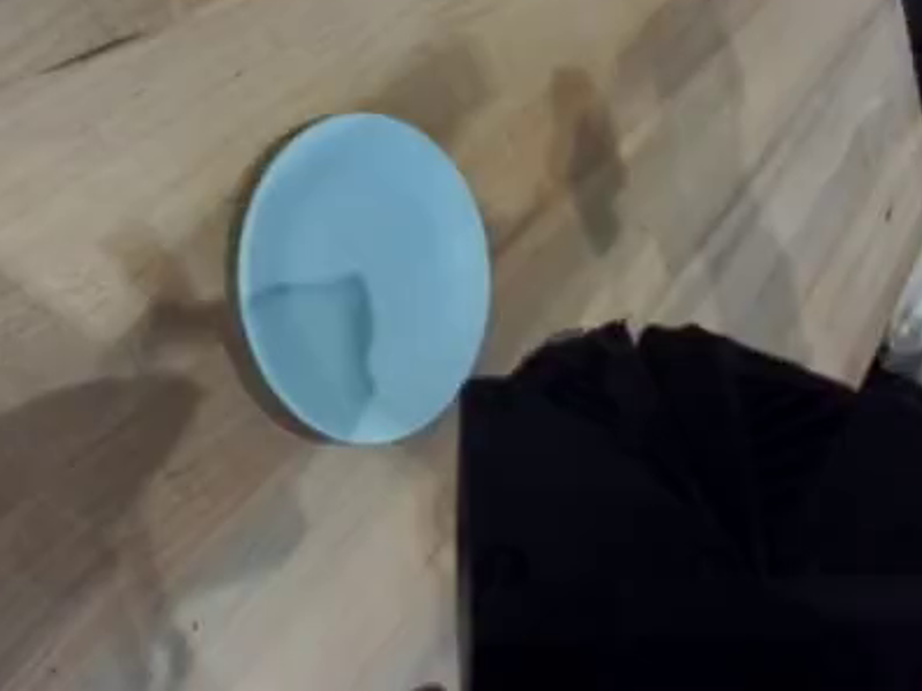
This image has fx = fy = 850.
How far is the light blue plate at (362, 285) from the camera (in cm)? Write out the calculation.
Physical size: about 11.3 cm
Edge pixels: (364, 115), (364, 443)
Size in pixels = 443 - 115 = 328 px
Distance from the camera = focal length * physical size / size in pixels = 850 * 11.3 / 328 = 29.3 cm
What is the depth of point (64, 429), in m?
0.224
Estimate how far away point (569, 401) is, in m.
0.164
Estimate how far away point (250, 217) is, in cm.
26.0
